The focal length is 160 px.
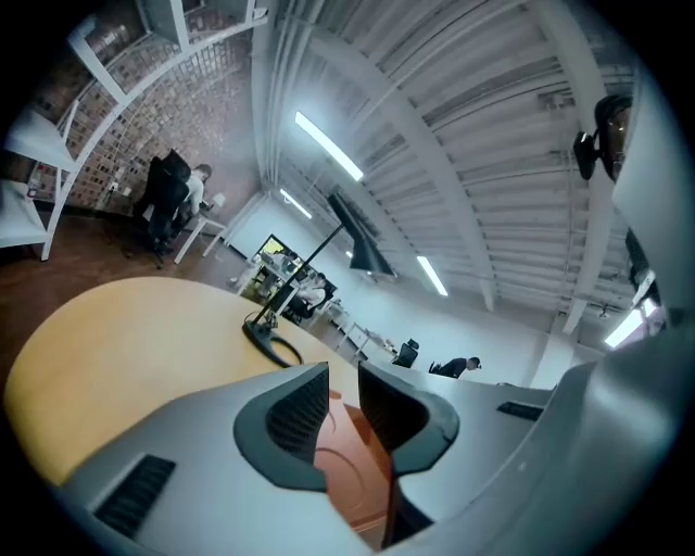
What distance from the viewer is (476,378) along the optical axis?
209.5 centimetres

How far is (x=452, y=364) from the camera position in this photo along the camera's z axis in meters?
1.999

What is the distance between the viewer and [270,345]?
1.368 feet

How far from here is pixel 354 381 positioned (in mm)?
627
